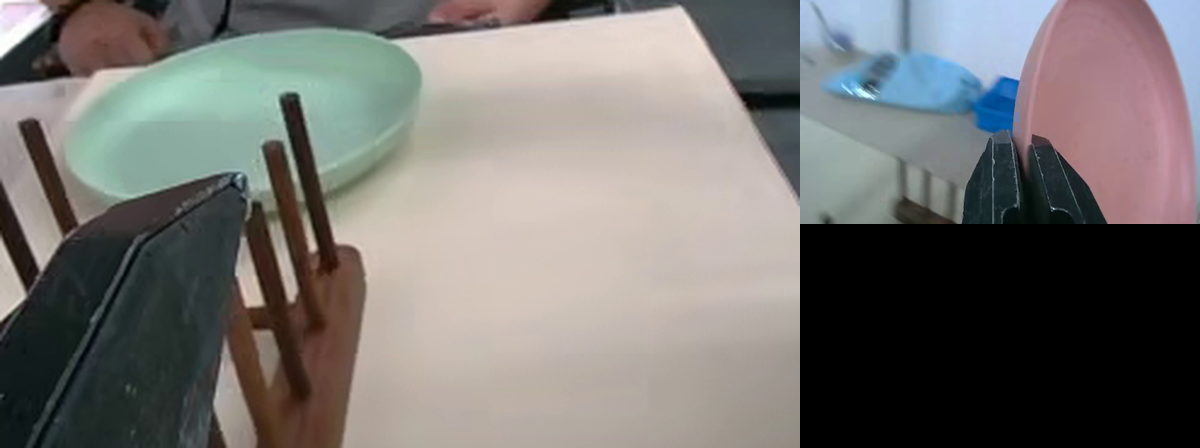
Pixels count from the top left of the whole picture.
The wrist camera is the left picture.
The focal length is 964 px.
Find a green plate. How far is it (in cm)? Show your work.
Position in the image: (239, 109)
Edge pixels: (66, 119), (415, 119)
Size in pixels = 415 - 66 = 349 px
True size: about 19.3 cm
Depth = focal length * true size / size in pixels = 964 * 19.3 / 349 = 53.3 cm
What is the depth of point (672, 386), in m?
0.340
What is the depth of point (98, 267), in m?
0.075
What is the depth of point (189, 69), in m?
0.579
